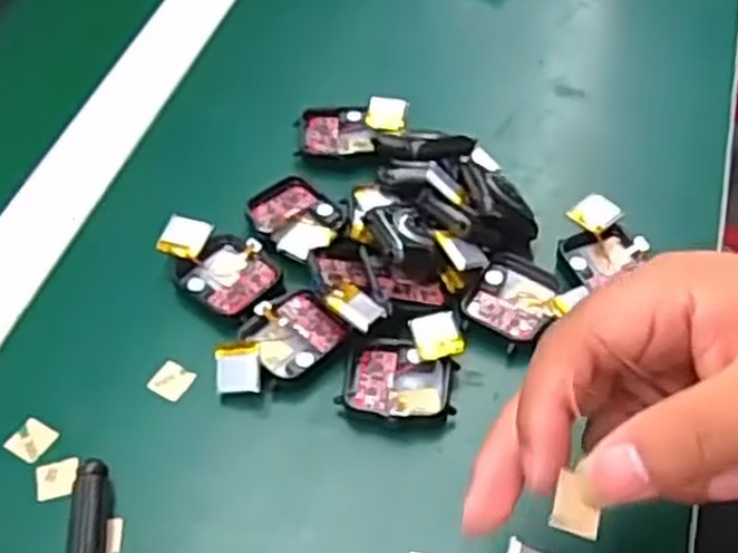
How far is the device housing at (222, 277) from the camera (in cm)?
39.9
